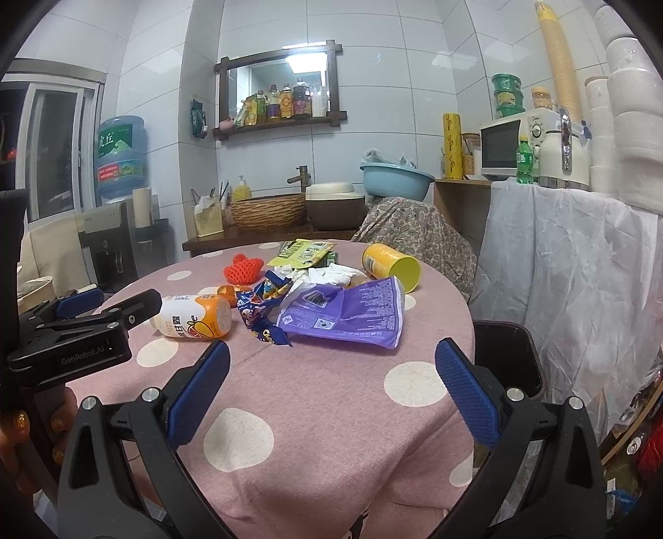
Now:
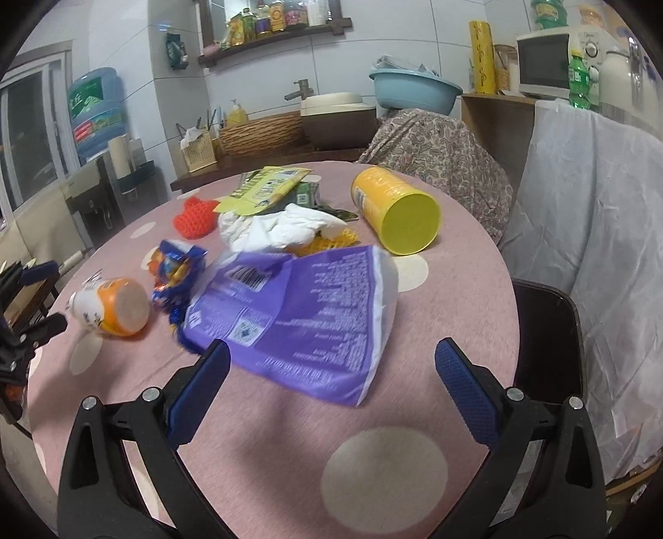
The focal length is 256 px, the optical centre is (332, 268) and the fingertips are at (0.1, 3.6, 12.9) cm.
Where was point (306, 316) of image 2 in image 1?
[359, 313]
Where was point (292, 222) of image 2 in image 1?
[336, 272]
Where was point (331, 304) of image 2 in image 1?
[373, 306]
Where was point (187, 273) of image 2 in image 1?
[287, 291]
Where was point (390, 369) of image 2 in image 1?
[404, 340]
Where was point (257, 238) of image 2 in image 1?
[317, 279]
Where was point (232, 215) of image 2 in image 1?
[290, 267]
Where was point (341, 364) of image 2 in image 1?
[384, 328]
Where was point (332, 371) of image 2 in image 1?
[381, 331]
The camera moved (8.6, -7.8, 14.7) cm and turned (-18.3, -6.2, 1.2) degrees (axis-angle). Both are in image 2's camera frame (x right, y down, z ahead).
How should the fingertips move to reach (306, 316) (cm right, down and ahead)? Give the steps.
In image 1: (359, 313)
Lens distortion: small
Corrected for the turn = (359, 313) rotated by (18.3, 6.2, -1.2) degrees = (388, 230)
Shift in y = 230 - 316 = -86 px
Pixels from centre = 230 - 268 = -38 px
Depth = (focal length × move down - pixels from centre × move ahead) / shift = (256 × (-7.8) - (-38) × 14.7) / (-86) = (-1996.8 - (-558.6)) / (-86) = -1438.2 / (-86) = 16.7 cm
Right of the camera = (x - centre x) × depth / focal length = (306 - 332) × 16.7 / 256 = -1.7 cm
Down from the camera = (y - centre y) × depth / focal length = (316 - 268) × 16.7 / 256 = 3.1 cm
From the fingertips = (right, down, depth) - fingertips = (-1.7, 3.1, 16.7) - (0.1, 3.6, 12.9) = (-1.8, -0.5, 3.8) cm
Would the fingertips close on that exact spot? no
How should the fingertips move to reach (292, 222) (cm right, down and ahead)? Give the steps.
In image 1: (336, 272)
Lens distortion: small
Corrected for the turn = (336, 272) rotated by (18.3, 6.2, -1.2) degrees = (364, 187)
Shift in x = 364 - 292 = 72 px
Pixels from centre = 364 - 332 = 32 px
Depth = (focal length × move right - pixels from centre × move ahead) / shift = (256 × 8.6 - 32 × 14.7) / 72 = (2201.6 - 470.4) / 72 = 1731.2 / 72 = 24.0 cm
Right of the camera = (x - centre x) × depth / focal length = (292 - 332) × 24.0 / 256 = -3.8 cm
Down from the camera = (y - centre y) × depth / focal length = (222 - 268) × 24.0 / 256 = -4.3 cm
From the fingertips = (right, down, depth) - fingertips = (-3.8, -4.3, 24.0) - (0.1, 3.6, 12.9) = (-3.9, -7.9, 11.1) cm
Would the fingertips close on that exact spot? no
